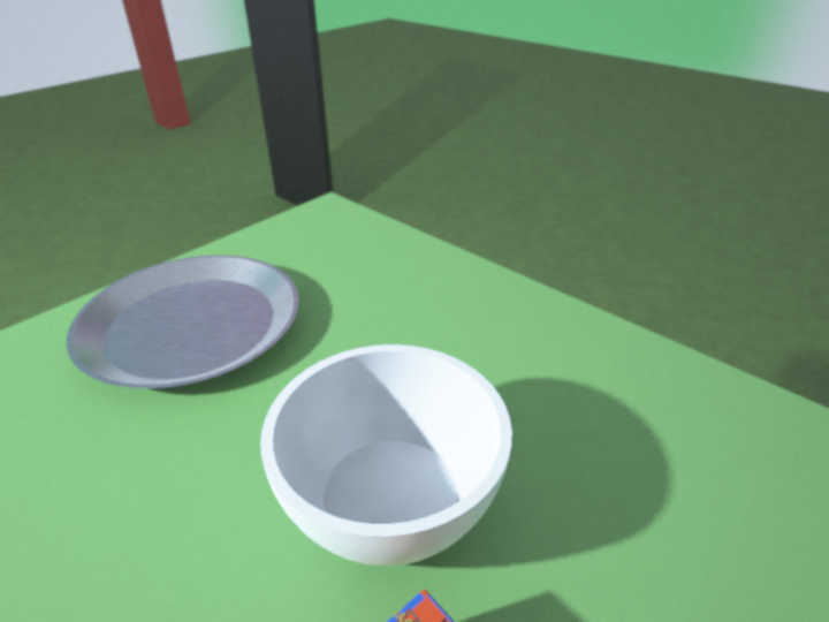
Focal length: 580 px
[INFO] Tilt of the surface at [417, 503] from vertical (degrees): 90
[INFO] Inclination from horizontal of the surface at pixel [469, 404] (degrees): 77
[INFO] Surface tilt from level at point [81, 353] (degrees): 34
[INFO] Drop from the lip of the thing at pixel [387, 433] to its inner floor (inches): 1.9
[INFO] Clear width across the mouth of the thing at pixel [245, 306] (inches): 5.6
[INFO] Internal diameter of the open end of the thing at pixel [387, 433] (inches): 3.9
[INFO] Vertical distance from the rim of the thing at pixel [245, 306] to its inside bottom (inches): 0.4
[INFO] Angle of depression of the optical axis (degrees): 36
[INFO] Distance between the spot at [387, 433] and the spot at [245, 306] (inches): 6.5
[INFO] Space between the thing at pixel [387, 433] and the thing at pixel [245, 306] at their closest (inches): 3.1
